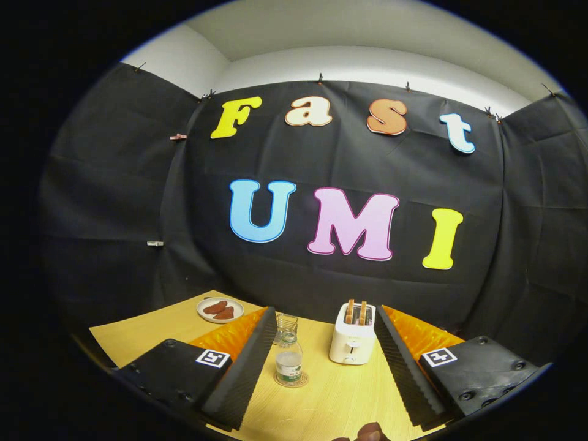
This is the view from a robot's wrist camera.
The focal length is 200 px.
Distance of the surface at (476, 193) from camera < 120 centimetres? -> yes
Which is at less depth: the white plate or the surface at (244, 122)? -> The white plate, I think.
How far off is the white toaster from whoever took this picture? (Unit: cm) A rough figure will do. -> 39 centimetres.
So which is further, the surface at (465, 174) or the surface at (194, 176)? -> The farther one is the surface at (194, 176).
